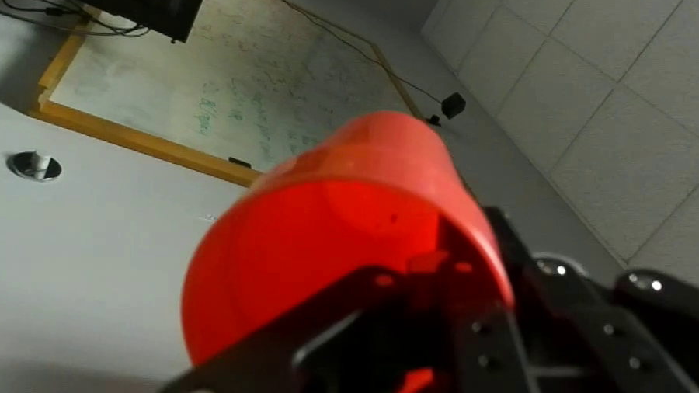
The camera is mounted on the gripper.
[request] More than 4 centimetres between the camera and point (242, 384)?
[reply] yes
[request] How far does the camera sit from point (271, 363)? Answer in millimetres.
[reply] 95 millimetres
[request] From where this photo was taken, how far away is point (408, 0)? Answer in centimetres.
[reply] 293.4 centimetres
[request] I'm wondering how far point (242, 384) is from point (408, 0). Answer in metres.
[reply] 3.046 metres
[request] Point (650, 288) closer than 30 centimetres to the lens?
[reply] yes
